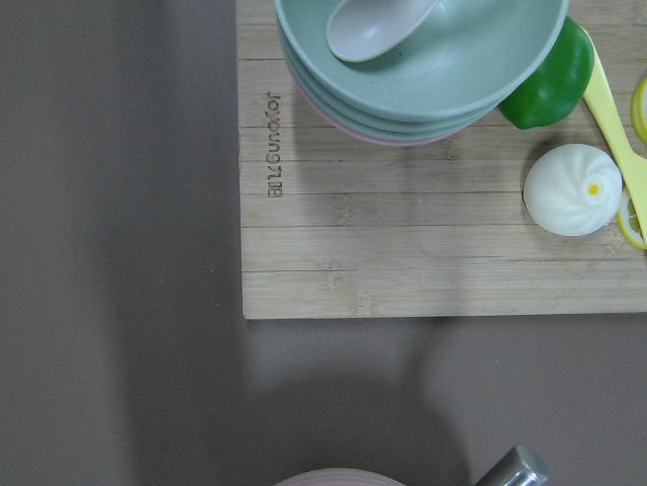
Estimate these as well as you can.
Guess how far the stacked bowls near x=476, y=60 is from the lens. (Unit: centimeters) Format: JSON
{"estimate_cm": 24}
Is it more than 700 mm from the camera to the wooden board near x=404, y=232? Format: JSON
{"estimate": false}
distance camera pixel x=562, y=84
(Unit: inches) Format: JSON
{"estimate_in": 11}
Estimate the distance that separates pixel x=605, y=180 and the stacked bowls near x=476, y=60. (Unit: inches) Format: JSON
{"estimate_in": 5}
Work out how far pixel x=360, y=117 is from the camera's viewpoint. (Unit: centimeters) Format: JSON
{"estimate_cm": 22}
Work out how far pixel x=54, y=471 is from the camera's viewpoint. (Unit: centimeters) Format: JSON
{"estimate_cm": 34}
